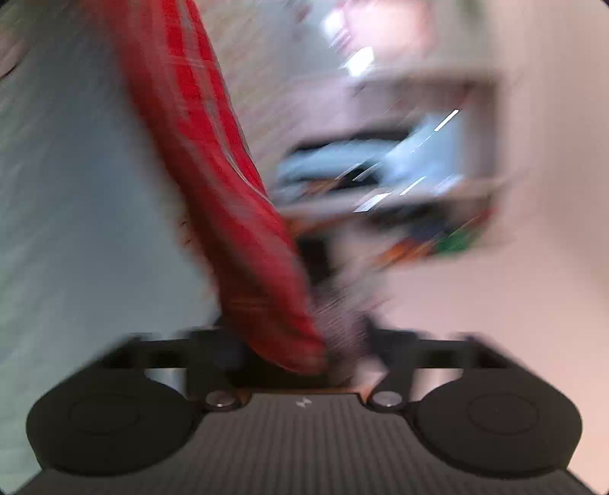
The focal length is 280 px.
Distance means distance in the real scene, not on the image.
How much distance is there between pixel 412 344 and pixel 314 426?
0.049 m

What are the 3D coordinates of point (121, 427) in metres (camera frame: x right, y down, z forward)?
(-0.038, 0.035, 0.040)

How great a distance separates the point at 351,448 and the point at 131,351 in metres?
0.072

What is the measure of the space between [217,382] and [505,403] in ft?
0.227

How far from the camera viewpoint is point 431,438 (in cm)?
4.1

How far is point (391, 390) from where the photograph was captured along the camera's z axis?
0.060m

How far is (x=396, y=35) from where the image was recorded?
1391 millimetres

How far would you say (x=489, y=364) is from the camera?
0.223 feet

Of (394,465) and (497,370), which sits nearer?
(394,465)

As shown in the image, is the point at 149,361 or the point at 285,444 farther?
the point at 149,361

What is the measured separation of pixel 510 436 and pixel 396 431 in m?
0.024

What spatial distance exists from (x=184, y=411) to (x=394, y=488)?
44 mm

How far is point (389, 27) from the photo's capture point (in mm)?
1358

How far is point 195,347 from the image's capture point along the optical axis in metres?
0.082

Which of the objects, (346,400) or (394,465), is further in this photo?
(346,400)

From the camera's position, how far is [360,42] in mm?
1434

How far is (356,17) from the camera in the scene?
4.360ft

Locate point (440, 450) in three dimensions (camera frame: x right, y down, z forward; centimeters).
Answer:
(2.3, 3.5, 3.8)

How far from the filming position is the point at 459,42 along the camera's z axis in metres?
1.362

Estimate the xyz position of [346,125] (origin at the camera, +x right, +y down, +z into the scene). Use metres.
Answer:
(0.253, -0.899, 1.798)

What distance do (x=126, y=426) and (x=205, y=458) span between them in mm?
20
